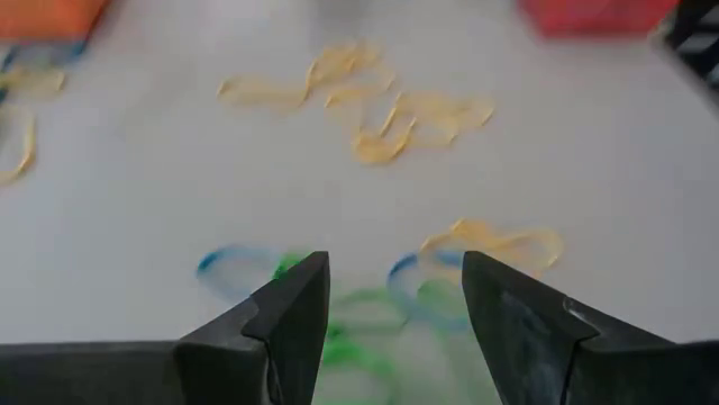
In the tool frame, the orange plastic basket at pixel 34,18 is offset from the fingertips by 0.310 m left, 0.103 m up and 0.269 m forward.
Compared with the fingertips, the red basket at pixel 563,17 sits off to the side by 0.196 m right.
Judging by the wrist camera, the tool tip reaches alignment with the red basket at pixel 563,17 by moving up.
